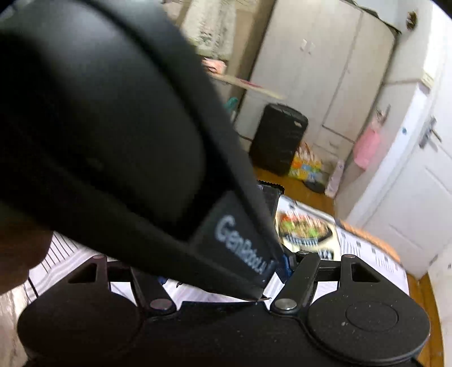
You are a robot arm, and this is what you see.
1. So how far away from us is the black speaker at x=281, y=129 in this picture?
Roughly 150.7 cm.
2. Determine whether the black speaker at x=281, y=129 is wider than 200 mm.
Yes.
